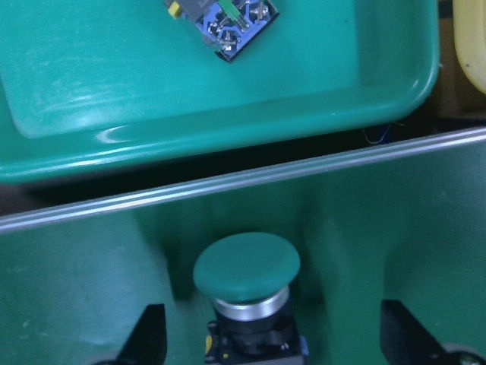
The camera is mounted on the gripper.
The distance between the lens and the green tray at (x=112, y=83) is 7.7 inches.
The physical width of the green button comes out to 1.6 inches.
